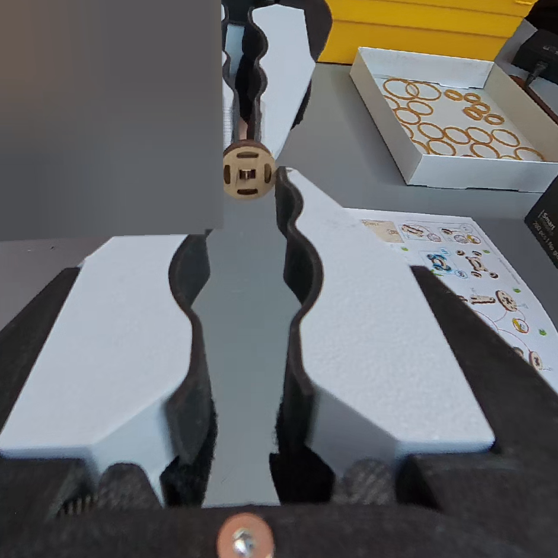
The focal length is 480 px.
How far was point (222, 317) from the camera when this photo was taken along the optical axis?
0.287m

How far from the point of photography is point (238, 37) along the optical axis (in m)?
0.222

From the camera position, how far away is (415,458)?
2.68 inches

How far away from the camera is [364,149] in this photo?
426mm

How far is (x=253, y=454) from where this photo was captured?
24.5cm

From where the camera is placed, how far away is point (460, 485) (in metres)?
0.065

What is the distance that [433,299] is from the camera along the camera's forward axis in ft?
0.296

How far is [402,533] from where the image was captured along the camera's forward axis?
0.056 metres

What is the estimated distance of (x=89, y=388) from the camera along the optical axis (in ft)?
0.238
